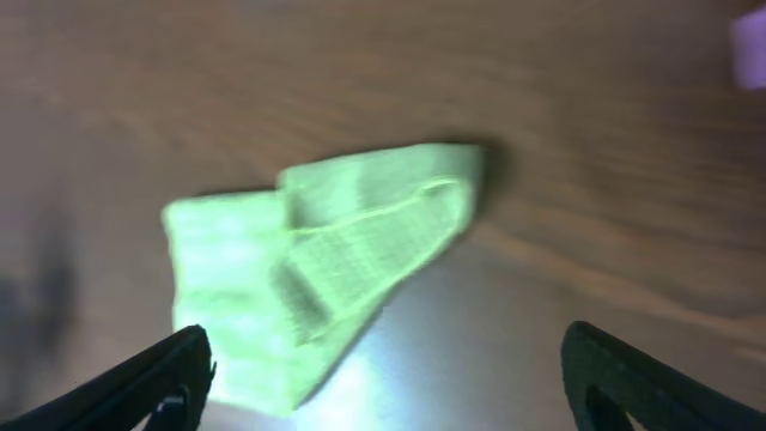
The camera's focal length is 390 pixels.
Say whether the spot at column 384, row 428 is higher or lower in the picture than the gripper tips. In the picture, the spot at column 384, row 428 appears lower than the gripper tips.
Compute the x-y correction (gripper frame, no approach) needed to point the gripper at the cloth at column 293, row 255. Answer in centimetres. Move the gripper 6 centimetres to the left and 7 centimetres down.
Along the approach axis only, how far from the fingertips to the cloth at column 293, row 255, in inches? Approximately 7 inches.
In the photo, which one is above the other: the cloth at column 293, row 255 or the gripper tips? The cloth at column 293, row 255 appears above the gripper tips in the photo.
